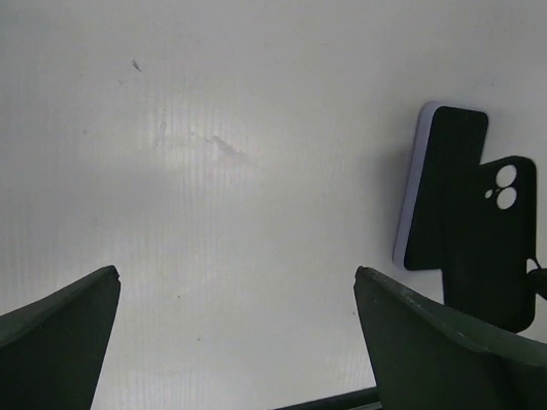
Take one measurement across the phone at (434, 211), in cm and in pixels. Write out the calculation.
True size ≈ 14.3 cm
Endpoints: (423, 269), (456, 108)
Size in the image = √((456 − 423)² + (269 − 108)²) = 164 px
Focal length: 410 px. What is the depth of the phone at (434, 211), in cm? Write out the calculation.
Distance = focal length × true size ÷ size in the image = 410 × 14.3 ÷ 164 = 35.8 cm
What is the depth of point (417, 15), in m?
0.308
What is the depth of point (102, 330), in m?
0.133
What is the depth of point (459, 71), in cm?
33.9
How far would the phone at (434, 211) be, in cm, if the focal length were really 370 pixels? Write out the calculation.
Distance = focal length × true size ÷ size in the image = 370 × 14.3 ÷ 164 = 32.3 cm
